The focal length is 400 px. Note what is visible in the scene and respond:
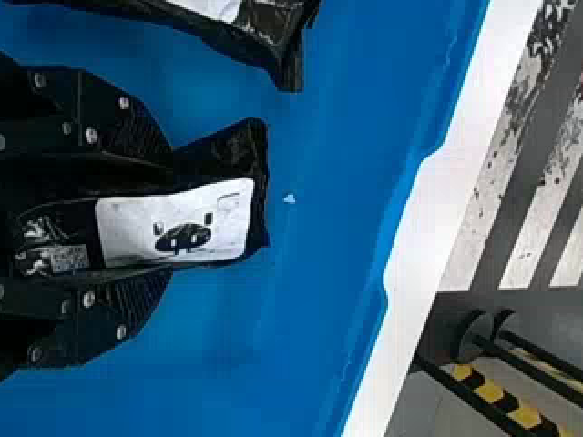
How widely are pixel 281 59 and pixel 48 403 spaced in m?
0.207

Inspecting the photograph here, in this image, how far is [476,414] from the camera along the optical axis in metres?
2.101

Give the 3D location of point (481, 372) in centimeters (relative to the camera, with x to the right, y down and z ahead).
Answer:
(107.3, 87.0, 219.5)

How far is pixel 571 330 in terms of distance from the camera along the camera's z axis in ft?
10.725

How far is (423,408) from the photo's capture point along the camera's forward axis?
2.158m

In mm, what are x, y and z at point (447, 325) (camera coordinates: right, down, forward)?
(812, 556, 2038)

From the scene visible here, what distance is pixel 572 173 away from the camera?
2.316 metres

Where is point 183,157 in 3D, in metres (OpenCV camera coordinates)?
(-0.053, -0.030, 0.195)

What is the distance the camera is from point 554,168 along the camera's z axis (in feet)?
7.056

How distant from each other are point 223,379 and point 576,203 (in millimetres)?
2915

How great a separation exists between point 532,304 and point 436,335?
1075mm

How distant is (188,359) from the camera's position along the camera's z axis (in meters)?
0.255

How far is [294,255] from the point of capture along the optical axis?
0.250 metres

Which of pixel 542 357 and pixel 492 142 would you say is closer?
pixel 492 142

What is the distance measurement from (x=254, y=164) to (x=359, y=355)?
0.412ft

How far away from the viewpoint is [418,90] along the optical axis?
0.199 metres

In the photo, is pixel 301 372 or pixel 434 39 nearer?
pixel 434 39

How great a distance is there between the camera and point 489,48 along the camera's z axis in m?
0.320

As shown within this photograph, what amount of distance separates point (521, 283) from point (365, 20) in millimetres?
2634

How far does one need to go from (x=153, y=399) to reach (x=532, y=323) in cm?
312.7

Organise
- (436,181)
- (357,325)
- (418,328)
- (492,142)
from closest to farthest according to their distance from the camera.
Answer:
1. (357,325)
2. (436,181)
3. (418,328)
4. (492,142)

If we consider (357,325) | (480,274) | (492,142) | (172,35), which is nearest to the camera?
(172,35)

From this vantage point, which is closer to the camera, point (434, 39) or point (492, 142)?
point (434, 39)
